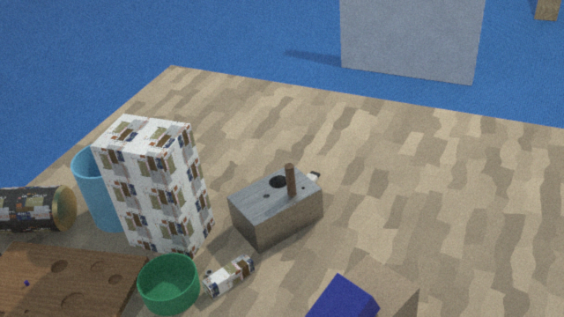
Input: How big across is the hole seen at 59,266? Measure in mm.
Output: 22 millimeters
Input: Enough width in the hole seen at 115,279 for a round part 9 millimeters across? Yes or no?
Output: yes
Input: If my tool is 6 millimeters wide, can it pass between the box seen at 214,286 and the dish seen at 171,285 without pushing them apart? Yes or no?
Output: no
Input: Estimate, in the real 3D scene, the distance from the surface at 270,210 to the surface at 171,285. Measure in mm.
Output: 156 millimeters
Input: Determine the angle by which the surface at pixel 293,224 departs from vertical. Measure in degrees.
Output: 0°
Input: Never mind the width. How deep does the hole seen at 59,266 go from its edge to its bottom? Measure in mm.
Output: 8 millimeters
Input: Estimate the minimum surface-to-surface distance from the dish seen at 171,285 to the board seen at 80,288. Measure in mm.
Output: 15 millimeters
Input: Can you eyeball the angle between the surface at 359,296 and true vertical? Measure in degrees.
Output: 68°
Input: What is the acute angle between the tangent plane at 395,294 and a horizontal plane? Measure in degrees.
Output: 0°
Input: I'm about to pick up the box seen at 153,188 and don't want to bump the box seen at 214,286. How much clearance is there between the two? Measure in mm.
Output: 54 millimeters
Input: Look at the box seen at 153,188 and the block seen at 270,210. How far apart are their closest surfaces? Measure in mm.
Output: 25 millimeters
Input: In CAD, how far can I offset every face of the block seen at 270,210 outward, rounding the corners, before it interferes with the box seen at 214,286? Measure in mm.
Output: 21 millimeters
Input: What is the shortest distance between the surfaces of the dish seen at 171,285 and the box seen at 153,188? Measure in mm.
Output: 16 millimeters
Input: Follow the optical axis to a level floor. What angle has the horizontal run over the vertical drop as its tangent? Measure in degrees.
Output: 52°
